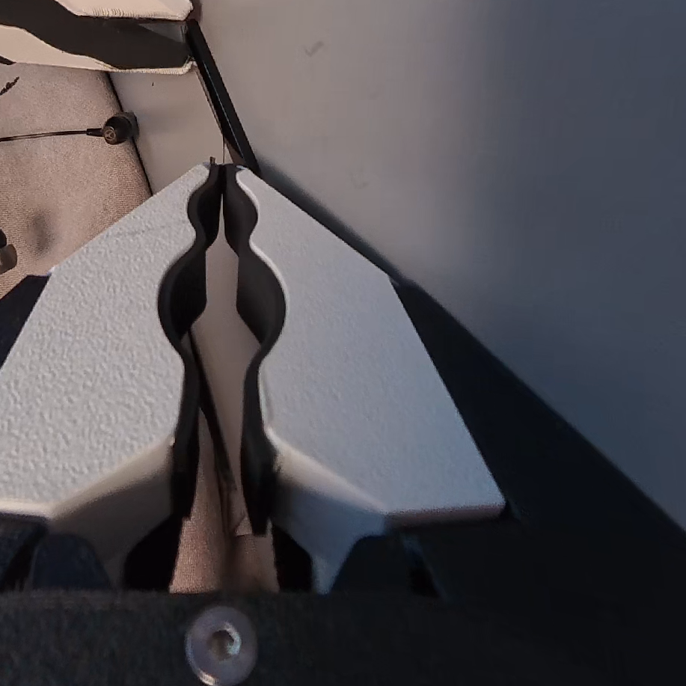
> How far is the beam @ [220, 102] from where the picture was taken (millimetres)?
roughly 145 millimetres
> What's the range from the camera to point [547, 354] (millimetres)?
roughly 84 millimetres
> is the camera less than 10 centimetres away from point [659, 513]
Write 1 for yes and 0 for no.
1
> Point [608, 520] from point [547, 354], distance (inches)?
roughly 0.8 inches
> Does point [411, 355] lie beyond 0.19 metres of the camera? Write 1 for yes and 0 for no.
0
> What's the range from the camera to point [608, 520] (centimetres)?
roughly 7.4 centimetres
